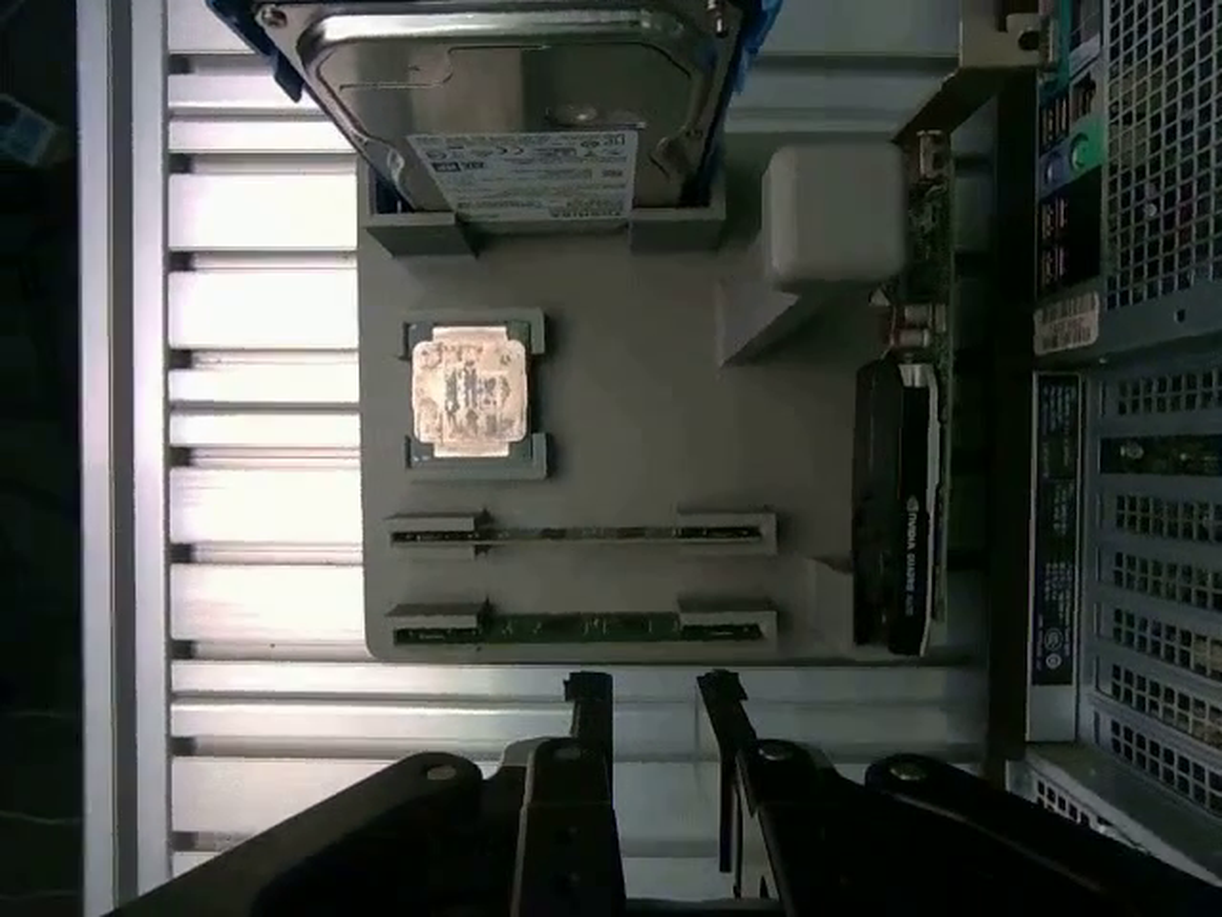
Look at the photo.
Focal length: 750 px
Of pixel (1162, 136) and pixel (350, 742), pixel (1162, 136) is higher.
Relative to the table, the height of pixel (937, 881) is 20.3 cm.
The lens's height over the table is 29.4 cm.
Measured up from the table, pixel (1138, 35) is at 5.3 cm.
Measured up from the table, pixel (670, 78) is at 12.0 cm.
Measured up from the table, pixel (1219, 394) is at 6.1 cm.
